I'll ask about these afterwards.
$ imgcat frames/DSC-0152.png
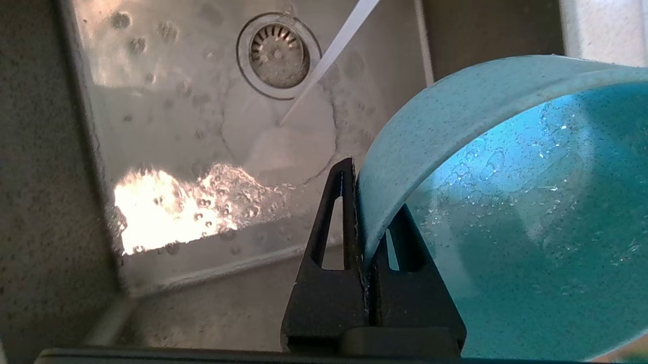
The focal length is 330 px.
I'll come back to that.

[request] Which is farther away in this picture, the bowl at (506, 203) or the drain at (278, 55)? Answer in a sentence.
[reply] Of the bowl at (506, 203) and the drain at (278, 55), the one with the larger depth is the drain.
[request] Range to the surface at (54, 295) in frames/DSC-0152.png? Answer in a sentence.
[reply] The camera is separated from the surface at (54, 295) in frames/DSC-0152.png by 241 mm.
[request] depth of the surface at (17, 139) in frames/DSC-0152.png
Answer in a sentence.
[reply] The range from the camera to the surface at (17, 139) in frames/DSC-0152.png is 232 mm.
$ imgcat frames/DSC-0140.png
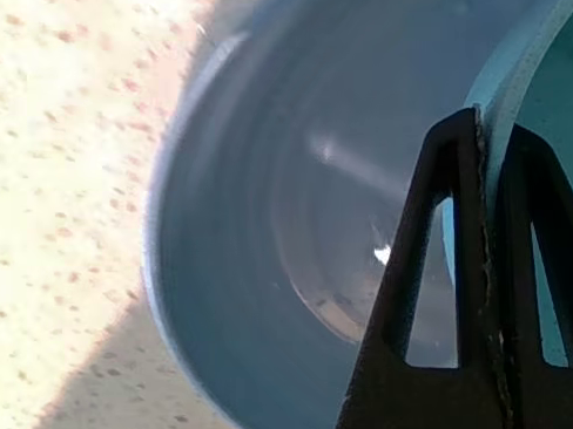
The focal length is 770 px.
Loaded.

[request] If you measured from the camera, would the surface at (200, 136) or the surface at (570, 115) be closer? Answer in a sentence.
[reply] Looking at the surface at (200, 136) and the surface at (570, 115), what sits nearer the lens is the surface at (570, 115).
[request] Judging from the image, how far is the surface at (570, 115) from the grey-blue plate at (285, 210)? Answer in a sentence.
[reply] The distance from the surface at (570, 115) to the grey-blue plate at (285, 210) is 83 mm.
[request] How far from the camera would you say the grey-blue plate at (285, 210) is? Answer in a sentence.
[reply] The distance between the camera and the grey-blue plate at (285, 210) comes out to 210 mm.
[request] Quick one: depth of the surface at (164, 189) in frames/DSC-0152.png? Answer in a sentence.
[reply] The surface at (164, 189) in frames/DSC-0152.png has a depth from the camera of 404 mm.
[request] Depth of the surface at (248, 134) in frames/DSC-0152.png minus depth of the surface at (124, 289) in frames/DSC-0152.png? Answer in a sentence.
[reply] The surface at (248, 134) in frames/DSC-0152.png is more remote from the camera than the surface at (124, 289) in frames/DSC-0152.png by 75 mm.
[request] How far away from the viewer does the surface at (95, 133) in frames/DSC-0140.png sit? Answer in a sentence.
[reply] The surface at (95, 133) in frames/DSC-0140.png sits 198 mm from the camera.
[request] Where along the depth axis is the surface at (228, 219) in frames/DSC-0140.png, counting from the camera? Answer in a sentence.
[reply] The surface at (228, 219) in frames/DSC-0140.png is at a depth of 204 mm.
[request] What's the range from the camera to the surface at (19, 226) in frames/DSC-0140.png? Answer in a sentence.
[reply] Seen from the camera, the surface at (19, 226) in frames/DSC-0140.png lies at a depth of 214 mm.
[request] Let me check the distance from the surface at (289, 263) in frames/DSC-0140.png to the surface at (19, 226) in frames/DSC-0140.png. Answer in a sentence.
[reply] The surface at (289, 263) in frames/DSC-0140.png and the surface at (19, 226) in frames/DSC-0140.png sit about 71 mm from each other.
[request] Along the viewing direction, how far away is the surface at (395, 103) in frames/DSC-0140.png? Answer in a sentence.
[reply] The distance between the camera and the surface at (395, 103) in frames/DSC-0140.png comes out to 193 mm.
